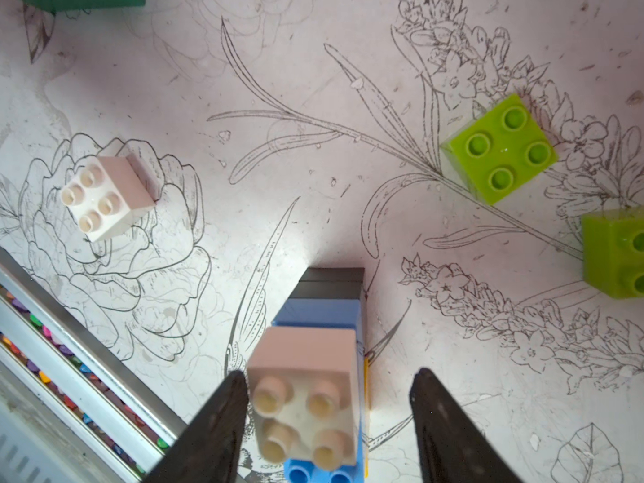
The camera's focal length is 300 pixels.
Q: Lateral shift needed to align the end effector with the green brick at (x=643, y=244) (millimeters)? Count right as positive.
A: +124
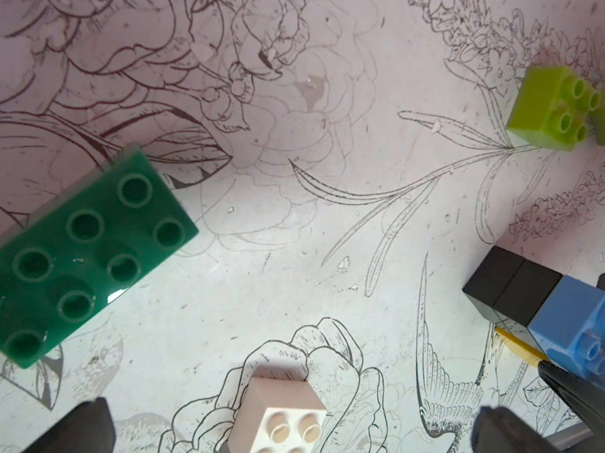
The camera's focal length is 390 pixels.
Q: Lateral shift needed to align the end effector with the blue body brick (millimeters)? Positive means right.
A: +127
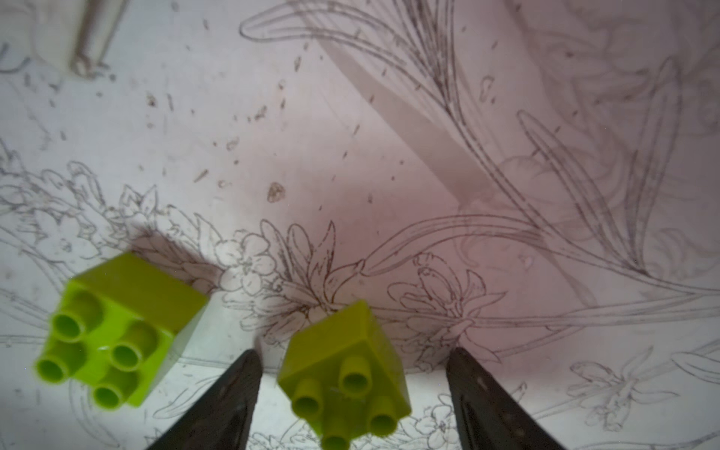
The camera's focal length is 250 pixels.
Q: Lateral shift needed to align the end effector with the lime square brick at (x=123, y=321) (millimeters)? Use signs: + is right.
A: -65
